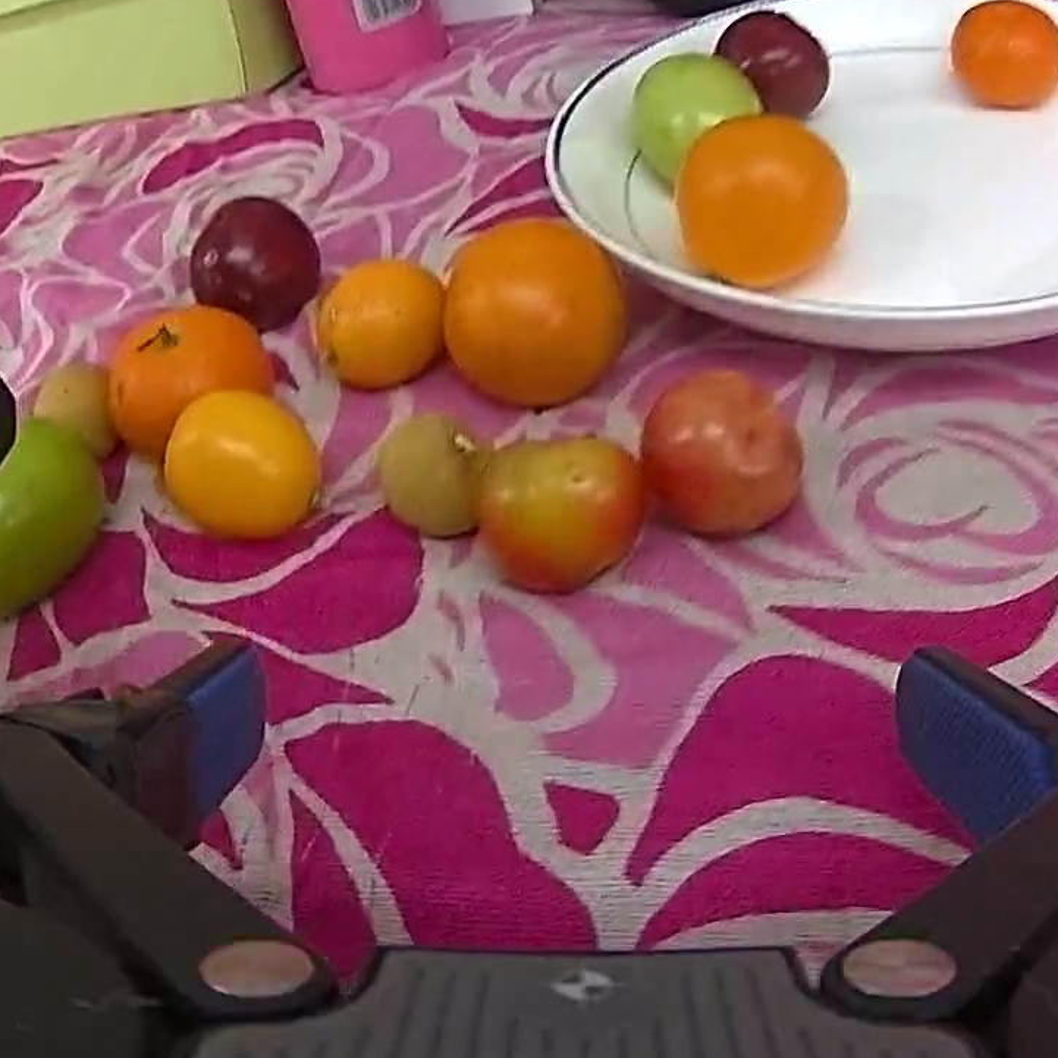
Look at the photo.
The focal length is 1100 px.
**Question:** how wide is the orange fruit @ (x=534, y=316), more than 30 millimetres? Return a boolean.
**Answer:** True

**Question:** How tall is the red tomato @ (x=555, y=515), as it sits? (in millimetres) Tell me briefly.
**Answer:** As it sits, the red tomato @ (x=555, y=515) is 20 millimetres tall.

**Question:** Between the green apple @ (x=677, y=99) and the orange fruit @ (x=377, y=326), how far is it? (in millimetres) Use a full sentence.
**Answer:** The direct distance between the orange fruit @ (x=377, y=326) and the green apple @ (x=677, y=99) works out to 108 millimetres.

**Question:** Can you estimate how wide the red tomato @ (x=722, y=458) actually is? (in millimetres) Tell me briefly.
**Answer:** The width of the red tomato @ (x=722, y=458) is 29 millimetres.

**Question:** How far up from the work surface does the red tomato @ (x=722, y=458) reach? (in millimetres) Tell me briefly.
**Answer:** The red tomato @ (x=722, y=458) rises 22 millimetres from the work surface.

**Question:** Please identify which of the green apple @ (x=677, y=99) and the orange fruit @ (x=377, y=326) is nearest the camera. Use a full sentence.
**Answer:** Out of the green apple @ (x=677, y=99) and the orange fruit @ (x=377, y=326), closest to the camera is the orange fruit.

